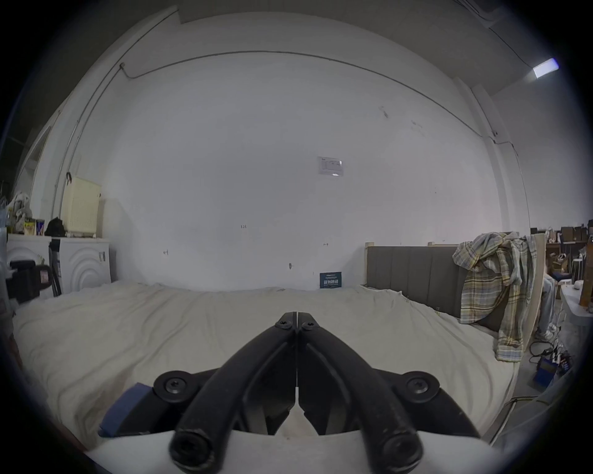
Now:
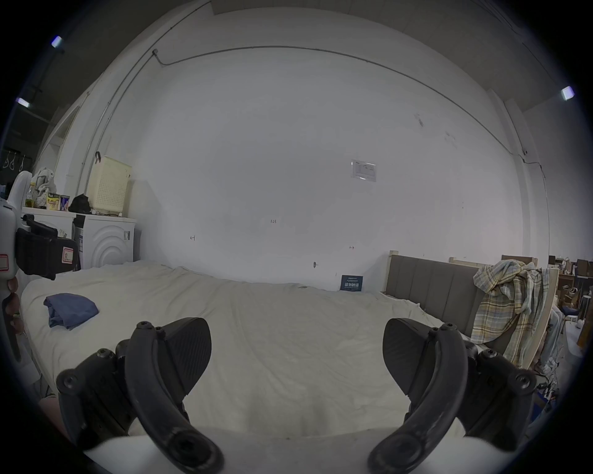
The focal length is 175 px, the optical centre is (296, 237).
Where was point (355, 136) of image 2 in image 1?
[319, 133]
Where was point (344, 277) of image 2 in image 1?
[322, 275]
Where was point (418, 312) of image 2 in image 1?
[401, 300]
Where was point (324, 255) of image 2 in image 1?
[298, 255]
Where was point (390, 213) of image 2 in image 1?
[361, 205]
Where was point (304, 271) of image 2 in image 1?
[281, 274]
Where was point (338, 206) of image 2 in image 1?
[308, 204]
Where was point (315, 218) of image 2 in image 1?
[286, 219]
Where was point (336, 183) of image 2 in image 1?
[303, 181]
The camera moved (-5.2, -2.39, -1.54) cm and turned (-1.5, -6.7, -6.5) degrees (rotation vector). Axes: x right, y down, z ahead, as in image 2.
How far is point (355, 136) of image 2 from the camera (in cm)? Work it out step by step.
Match in image 1: (319, 133)
Lens distortion: too large to triangulate
Depth ≈ 131.0 cm
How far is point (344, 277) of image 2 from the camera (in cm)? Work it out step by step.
Match in image 1: (322, 275)
Lens distortion: small
Without the rotation = (322, 275) rotated by (1.5, 6.7, 6.5) degrees = (339, 275)
Parallax in x = 339 − 344 = -5 px, too small to triangulate
Depth ≈ 128.3 cm
